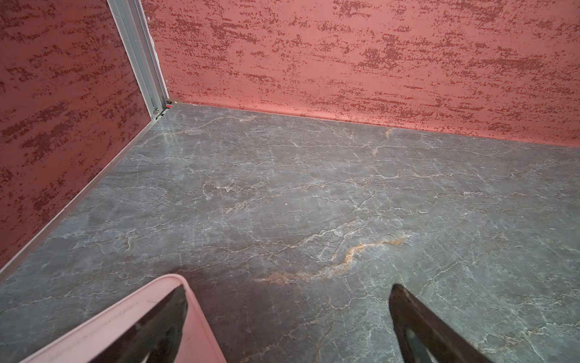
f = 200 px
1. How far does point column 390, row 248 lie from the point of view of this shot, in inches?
8.9 inches
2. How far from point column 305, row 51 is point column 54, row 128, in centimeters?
38.0 centimeters
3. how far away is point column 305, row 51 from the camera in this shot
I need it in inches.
14.5 inches
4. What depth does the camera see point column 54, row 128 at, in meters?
0.259 meters
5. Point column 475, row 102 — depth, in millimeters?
409 millimeters
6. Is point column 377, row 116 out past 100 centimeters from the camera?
no
